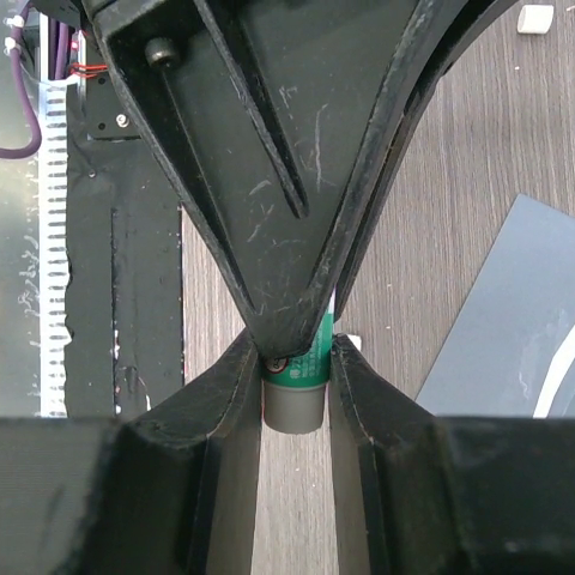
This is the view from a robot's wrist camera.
L/R offset to the envelope @ column 543, row 312 - right 194 mm
fingertips to the envelope @ column 543, row 312 along approach axis - 144 mm
